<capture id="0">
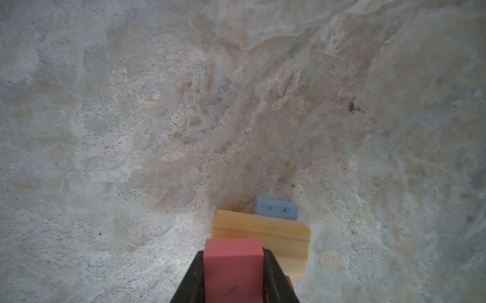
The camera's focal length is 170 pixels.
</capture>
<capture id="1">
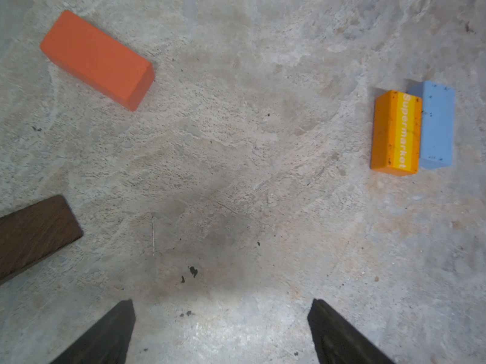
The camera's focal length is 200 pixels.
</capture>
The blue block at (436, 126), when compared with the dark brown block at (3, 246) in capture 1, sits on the right.
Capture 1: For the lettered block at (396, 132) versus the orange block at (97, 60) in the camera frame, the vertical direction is down.
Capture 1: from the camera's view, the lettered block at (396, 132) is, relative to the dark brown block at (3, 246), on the right.
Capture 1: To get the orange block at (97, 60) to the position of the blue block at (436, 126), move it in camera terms 24.4 cm to the right, 3.0 cm down and 2.9 cm forward.
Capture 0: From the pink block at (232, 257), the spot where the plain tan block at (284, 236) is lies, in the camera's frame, 3.2 cm to the right, 0.1 cm up and 2.1 cm forward.
